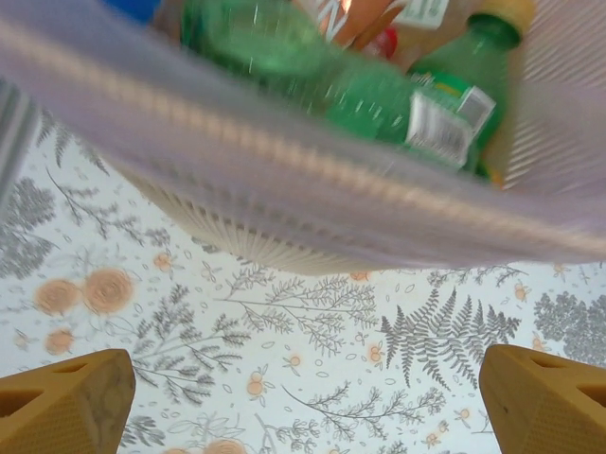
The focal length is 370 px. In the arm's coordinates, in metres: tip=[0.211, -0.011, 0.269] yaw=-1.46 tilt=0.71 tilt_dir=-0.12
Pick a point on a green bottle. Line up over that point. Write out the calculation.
Green bottle: pixel (379, 95)
Going straight down, the gripper lands at: (252, 332)
Offset right in the picture ≈ 0.026 m
Offset up in the picture ≈ 0.082 m
Picture right, in the arm's axes = (cos(yaw), sin(yaw)) = (cos(-1.46), sin(-1.46)) = (0.111, -0.994)
Picture up, in the arm's axes = (-sin(yaw), cos(yaw)) = (0.994, 0.111)
Move = offset right × picture right + offset up × picture up = 0.026 × (0.111, -0.994) + 0.082 × (0.994, 0.111) = (0.084, -0.017) m
Target = tip + move = (0.211, -0.011) + (0.084, -0.017) = (0.295, -0.028) m
Distance to move = √(0.084² + (-0.017)²) = 0.086 m
Lined up already (within 0.02 m)? 0.086 ≥ 0.02, so no
